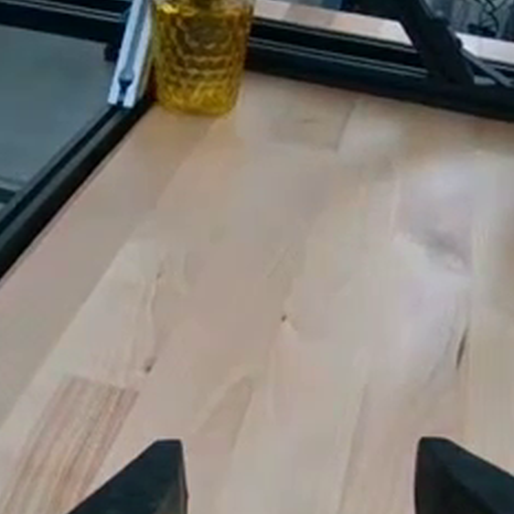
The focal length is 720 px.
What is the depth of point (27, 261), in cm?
38.0
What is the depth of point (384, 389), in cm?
32.9
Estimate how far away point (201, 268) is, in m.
0.387
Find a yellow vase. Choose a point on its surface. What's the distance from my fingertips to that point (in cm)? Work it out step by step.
Where the fingertips would meet: at (295, 483), depth: about 10.9 cm
Yellow vase: at (199, 3), depth: about 49.2 cm
Forward = object depth - fingertip depth = 49.2 - 10.9 = 38.3 cm
Right of the fingertips: about -2.8 cm
Down from the fingertips: about -26.4 cm
Distance = sqrt(forward^2 + right^2 + down^2) = sqrt(38.3^2 + (-2.8)^2 + (-26.4)^2) = 46.6 cm
